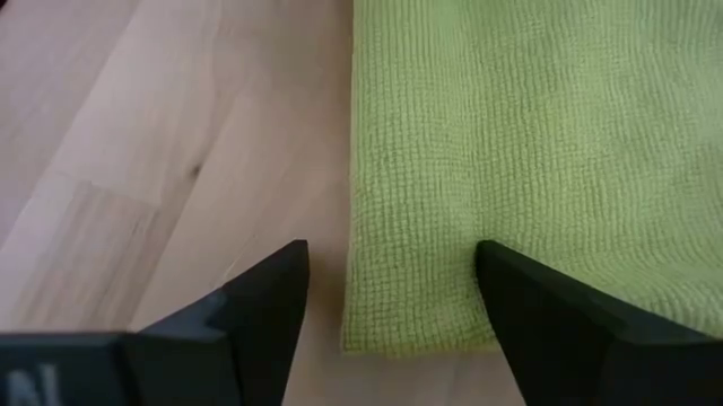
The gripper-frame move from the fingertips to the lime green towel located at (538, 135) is 4.4cm right, 3.6cm up and 1.7cm forward.
